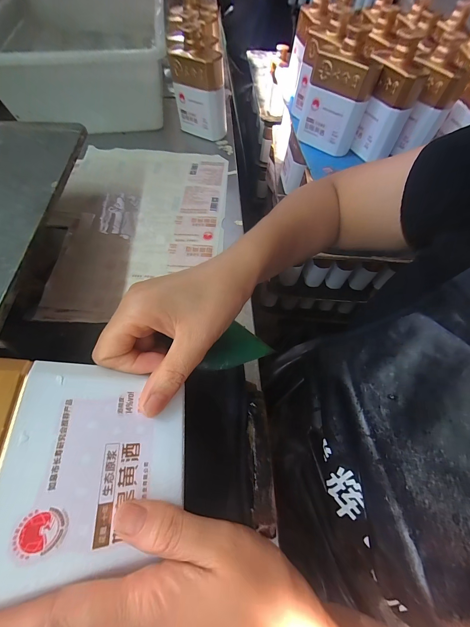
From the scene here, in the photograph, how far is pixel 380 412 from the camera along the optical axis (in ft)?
0.66

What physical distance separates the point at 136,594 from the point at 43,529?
0.05 m

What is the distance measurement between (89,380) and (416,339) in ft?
0.76

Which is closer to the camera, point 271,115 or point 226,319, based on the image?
point 226,319

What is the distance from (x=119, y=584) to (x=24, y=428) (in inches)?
3.41

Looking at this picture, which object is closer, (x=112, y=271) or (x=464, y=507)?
(x=464, y=507)

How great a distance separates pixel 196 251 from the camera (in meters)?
0.43

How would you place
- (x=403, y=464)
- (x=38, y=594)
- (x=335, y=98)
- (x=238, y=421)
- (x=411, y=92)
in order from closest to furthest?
(x=38, y=594)
(x=403, y=464)
(x=238, y=421)
(x=411, y=92)
(x=335, y=98)

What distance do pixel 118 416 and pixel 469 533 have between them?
21.1cm

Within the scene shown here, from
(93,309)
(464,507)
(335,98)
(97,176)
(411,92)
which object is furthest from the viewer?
(97,176)

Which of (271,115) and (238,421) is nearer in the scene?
(238,421)

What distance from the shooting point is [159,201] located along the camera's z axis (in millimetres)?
484

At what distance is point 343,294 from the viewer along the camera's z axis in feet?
2.64

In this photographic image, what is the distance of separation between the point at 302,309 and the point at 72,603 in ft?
3.13

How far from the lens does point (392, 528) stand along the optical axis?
6.88 inches

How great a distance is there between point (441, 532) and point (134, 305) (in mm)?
231

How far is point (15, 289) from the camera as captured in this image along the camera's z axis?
25.2cm

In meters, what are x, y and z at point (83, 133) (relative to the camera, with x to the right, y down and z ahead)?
(-0.225, -0.267, 0.386)

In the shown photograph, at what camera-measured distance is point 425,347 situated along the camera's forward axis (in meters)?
0.19

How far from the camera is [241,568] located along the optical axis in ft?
0.42

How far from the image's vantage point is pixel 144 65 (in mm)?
515

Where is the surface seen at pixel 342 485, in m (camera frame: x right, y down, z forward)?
(0.103, 0.165, 0.245)

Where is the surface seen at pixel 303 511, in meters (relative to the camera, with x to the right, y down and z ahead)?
(0.082, 0.236, 0.307)
